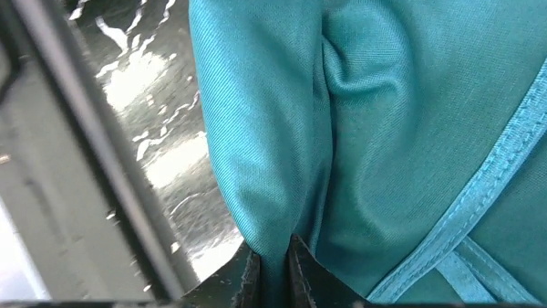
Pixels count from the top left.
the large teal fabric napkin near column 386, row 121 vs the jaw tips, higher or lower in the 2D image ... higher
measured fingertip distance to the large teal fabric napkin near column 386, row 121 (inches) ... 2.6
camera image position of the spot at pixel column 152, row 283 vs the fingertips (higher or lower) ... lower
